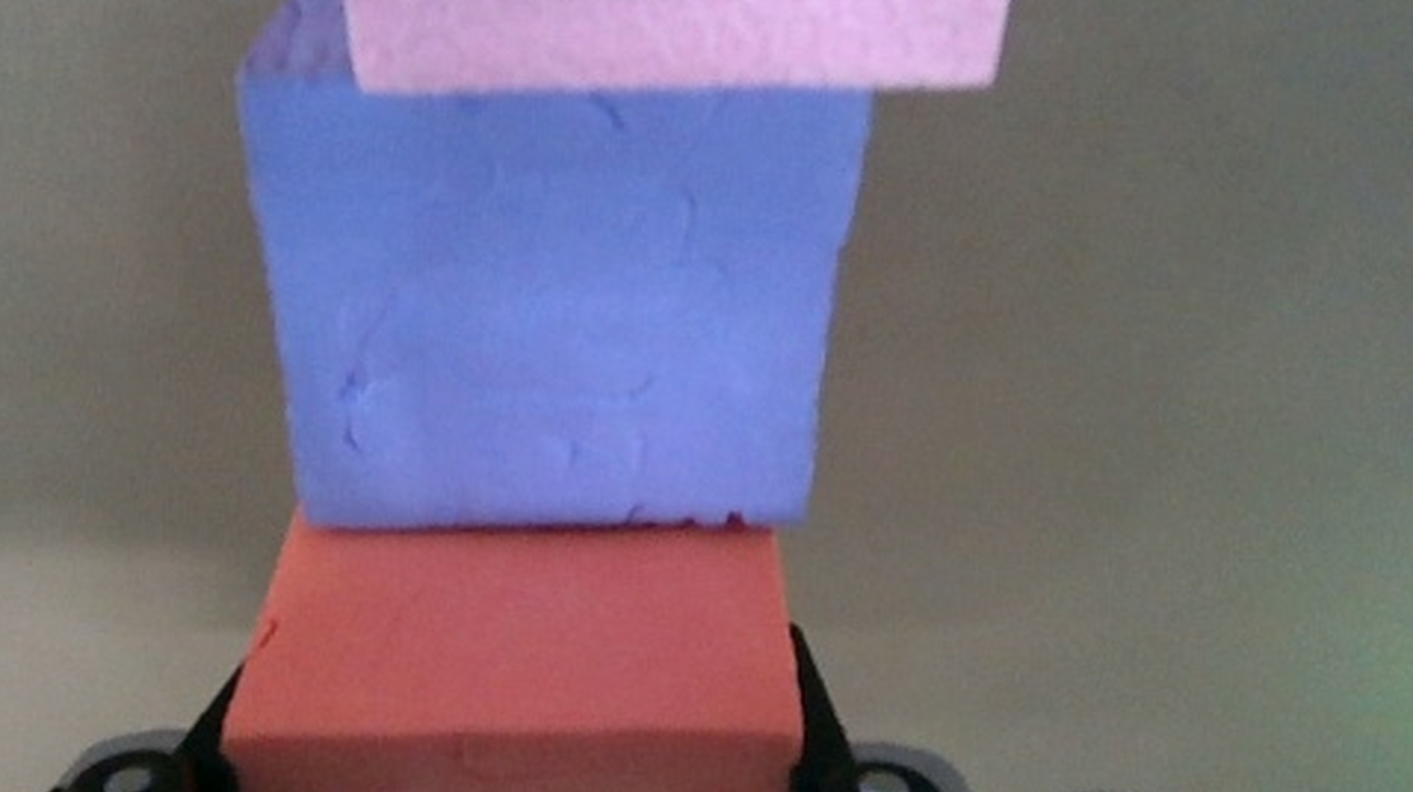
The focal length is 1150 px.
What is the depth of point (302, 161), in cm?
11.8
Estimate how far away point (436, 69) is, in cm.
10.6
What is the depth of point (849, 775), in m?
0.12
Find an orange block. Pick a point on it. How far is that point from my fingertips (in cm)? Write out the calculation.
Where the fingertips would meet: at (537, 708), depth ~ 16.4 cm
Orange block: at (515, 722), depth ~ 11.8 cm
Ahead = object depth - fingertip depth = 11.8 - 16.4 = -4.6 cm
Right of the fingertips ~ 0.1 cm
Down from the fingertips ~ -1.6 cm
Straight-line distance = sqrt(ahead**2 + right**2 + down**2) = sqrt((-4.6)**2 + 0.1**2 + (-1.6)**2) = 4.9 cm
